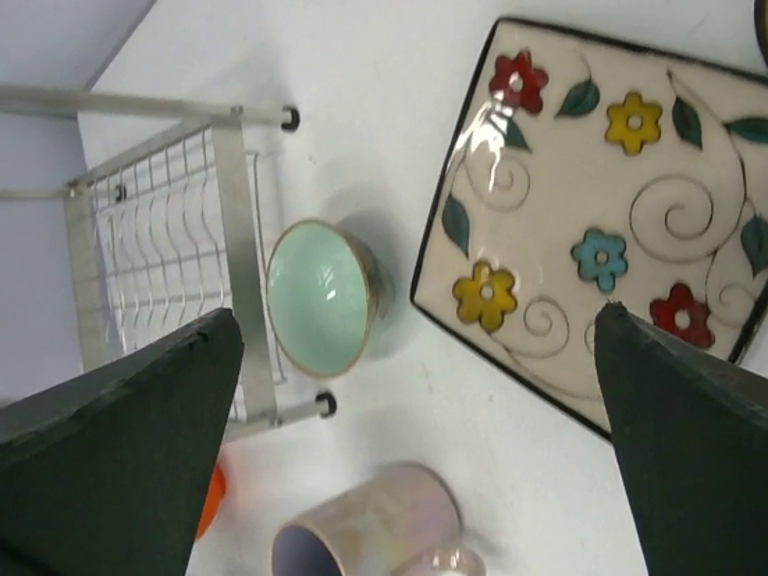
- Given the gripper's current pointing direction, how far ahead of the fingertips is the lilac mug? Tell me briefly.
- 2.7 centimeters more.
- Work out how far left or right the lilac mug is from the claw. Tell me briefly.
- From here, 2.3 centimeters left.
